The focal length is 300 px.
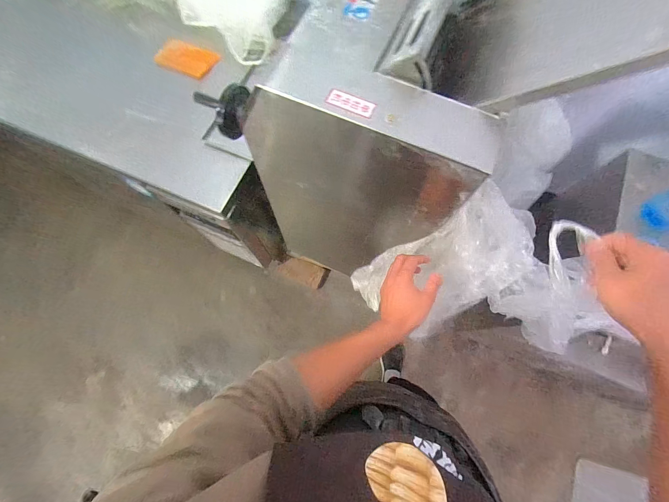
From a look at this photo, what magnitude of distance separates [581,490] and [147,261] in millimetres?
2276

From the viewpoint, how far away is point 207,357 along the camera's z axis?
4.802 ft

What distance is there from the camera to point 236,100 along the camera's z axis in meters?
0.524

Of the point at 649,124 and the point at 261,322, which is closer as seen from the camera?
the point at 649,124

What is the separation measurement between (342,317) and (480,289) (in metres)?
0.951

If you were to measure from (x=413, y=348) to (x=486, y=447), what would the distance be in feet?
1.668

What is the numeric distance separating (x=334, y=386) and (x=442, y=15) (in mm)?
538

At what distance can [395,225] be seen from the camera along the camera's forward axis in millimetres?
710

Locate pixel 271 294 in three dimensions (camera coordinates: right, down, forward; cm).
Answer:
(-32.6, 22.4, 155.1)

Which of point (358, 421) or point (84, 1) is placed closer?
point (358, 421)

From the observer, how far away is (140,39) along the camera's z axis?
1.052m

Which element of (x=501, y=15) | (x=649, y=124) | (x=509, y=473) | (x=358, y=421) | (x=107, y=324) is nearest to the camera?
(x=358, y=421)

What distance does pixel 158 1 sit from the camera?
1.033m

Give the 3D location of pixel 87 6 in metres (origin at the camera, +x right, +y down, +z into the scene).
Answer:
(-0.773, -0.764, 0.945)

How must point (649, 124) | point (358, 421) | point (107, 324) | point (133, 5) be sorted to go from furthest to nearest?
point (107, 324)
point (133, 5)
point (649, 124)
point (358, 421)

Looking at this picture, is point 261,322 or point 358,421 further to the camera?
point 261,322

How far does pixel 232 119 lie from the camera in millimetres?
534

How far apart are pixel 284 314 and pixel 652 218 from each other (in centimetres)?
136.2

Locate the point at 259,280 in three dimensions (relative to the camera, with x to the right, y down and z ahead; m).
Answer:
(-0.385, 0.150, 1.541)

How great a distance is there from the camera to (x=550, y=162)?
727mm

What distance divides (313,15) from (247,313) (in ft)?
4.326

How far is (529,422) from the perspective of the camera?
1.357m

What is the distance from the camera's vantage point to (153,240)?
1.674 meters
